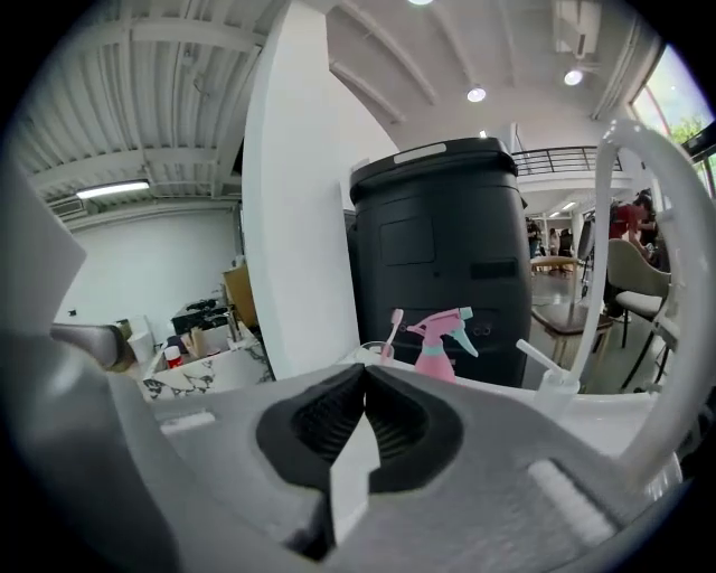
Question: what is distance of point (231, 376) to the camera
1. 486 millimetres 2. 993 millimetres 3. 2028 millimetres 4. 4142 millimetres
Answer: 1

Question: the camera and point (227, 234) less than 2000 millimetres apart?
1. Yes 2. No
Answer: 2

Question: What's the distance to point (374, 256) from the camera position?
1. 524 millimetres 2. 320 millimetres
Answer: 1

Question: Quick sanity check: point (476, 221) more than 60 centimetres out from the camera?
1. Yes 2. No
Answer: 2

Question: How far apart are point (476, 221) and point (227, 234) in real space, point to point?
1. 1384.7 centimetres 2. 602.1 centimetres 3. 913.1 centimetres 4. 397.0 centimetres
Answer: 4

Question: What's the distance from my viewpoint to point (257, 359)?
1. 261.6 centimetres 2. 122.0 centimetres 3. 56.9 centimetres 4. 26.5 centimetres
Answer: 3

